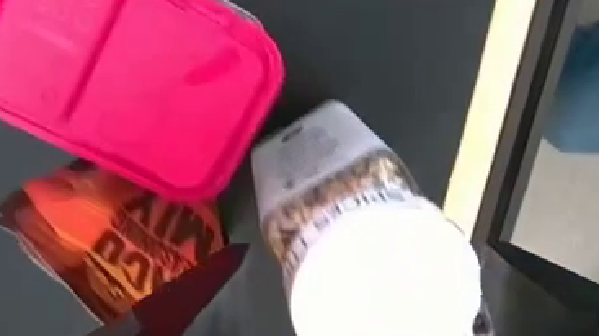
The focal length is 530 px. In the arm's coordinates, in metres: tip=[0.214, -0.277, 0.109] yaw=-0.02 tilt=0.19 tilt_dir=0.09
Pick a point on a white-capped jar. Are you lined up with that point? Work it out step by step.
White-capped jar: at (379, 261)
Spot straight below the gripper: (353, 255)
Gap right in the picture ≈ 0.005 m
Gap up in the picture ≈ -0.002 m
Picture right, in the arm's axes = (cos(yaw), sin(yaw)) = (cos(-0.02), sin(-0.02)) = (1.000, -0.020)
Picture up, in the arm's axes = (-sin(yaw), cos(yaw)) = (0.020, 1.000)
Move = gap right * picture right + gap up * picture up = 0.005 * (1.000, -0.020) + (-0.002) * (0.020, 1.000) = (0.005, -0.002) m
Goal = tip + move = (0.214, -0.277) + (0.005, -0.002) = (0.219, -0.279) m
Distance to move = sqrt(0.005^2 + (-0.002)^2) = 0.005 m
Lined up (within 0.02 m)? 0.005 < 0.02, so yes
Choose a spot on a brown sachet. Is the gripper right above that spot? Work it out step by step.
Brown sachet: at (115, 238)
Spot straight below the gripper: (353, 255)
Gap right in the picture ≈ -0.055 m
Gap up in the picture ≈ -0.004 m
Picture right, in the arm's axes = (cos(yaw), sin(yaw)) = (cos(-0.02), sin(-0.02)) = (1.000, -0.020)
Picture up, in the arm's axes = (-sin(yaw), cos(yaw)) = (0.020, 1.000)
Move = gap right * picture right + gap up * picture up = -0.055 * (1.000, -0.020) + (-0.004) * (0.020, 1.000) = (-0.055, -0.003) m
Goal = tip + move = (0.214, -0.277) + (-0.055, -0.003) = (0.159, -0.280) m
Distance to move = sqrt((-0.055)^2 + (-0.003)^2) = 0.055 m
Lined up (within 0.02 m)? 0.055 >= 0.02, so no
